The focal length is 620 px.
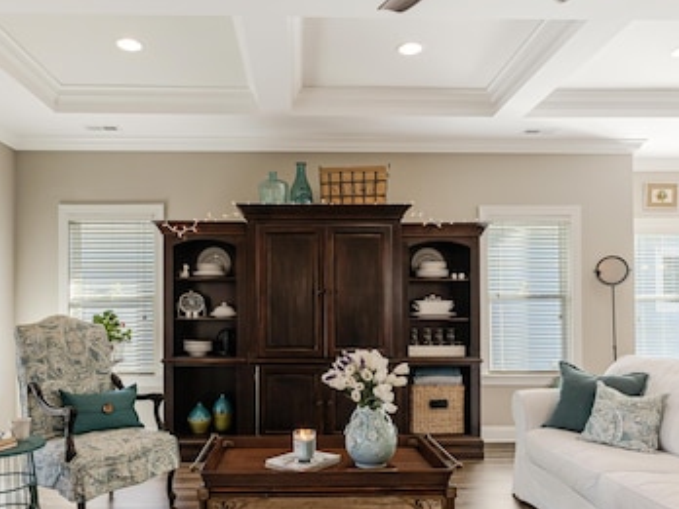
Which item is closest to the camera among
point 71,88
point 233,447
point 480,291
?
point 233,447

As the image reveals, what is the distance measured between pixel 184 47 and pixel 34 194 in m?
2.48

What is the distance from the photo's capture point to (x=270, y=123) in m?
5.26

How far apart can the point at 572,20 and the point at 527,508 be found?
111 inches

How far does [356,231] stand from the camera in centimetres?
513

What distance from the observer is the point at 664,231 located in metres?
6.90

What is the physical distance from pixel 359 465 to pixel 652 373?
208 centimetres

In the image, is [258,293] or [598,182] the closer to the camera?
[258,293]

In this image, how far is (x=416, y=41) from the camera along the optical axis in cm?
400

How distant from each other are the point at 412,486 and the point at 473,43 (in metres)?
2.80

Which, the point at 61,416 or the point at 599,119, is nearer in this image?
the point at 61,416

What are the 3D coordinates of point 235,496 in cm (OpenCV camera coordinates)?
(-43, 99, 247)

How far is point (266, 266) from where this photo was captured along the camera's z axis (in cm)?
507

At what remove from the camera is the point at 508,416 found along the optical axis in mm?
5752

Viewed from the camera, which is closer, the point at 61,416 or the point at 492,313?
the point at 61,416

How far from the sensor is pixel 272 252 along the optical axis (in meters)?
5.08

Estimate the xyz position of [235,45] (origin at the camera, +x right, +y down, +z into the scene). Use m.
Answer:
(-0.66, -1.30, 4.02)

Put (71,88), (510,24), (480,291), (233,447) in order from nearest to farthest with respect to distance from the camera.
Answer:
(233,447), (510,24), (71,88), (480,291)

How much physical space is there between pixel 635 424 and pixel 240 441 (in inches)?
83.0

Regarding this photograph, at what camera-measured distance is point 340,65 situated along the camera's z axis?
14.3 feet

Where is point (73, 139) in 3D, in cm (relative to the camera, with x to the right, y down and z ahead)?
(-238, -101, 555)

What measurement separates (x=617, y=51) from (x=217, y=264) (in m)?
3.42

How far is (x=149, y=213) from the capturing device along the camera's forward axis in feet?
18.4
